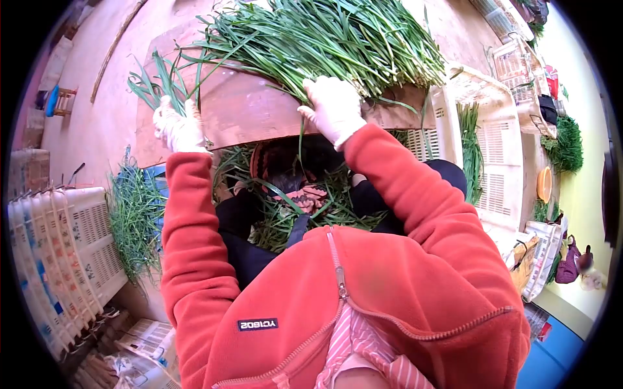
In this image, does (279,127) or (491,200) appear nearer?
(279,127)

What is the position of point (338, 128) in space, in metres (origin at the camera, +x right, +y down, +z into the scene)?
(0.037, -0.103, 0.283)

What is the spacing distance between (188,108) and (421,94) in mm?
513

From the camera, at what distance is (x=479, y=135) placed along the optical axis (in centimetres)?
67.7

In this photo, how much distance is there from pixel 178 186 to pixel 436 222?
360 millimetres

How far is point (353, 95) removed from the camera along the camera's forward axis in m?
0.285

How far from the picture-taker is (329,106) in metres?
0.276

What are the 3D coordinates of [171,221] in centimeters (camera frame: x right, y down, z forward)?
(-20.4, 3.4, 22.9)

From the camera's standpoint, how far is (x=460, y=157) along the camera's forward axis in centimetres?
41.5

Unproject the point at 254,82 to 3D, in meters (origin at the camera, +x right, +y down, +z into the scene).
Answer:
(-0.128, -0.246, 0.362)

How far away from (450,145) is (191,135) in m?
0.600

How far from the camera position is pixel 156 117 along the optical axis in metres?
0.252

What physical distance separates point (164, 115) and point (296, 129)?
262 millimetres

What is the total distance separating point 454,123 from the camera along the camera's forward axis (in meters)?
0.402

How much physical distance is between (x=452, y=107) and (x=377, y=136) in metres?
0.335

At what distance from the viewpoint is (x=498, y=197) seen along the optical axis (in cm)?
61.1

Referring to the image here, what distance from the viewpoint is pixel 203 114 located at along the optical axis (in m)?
0.363

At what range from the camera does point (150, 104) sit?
34.1cm

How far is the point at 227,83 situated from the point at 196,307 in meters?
0.425
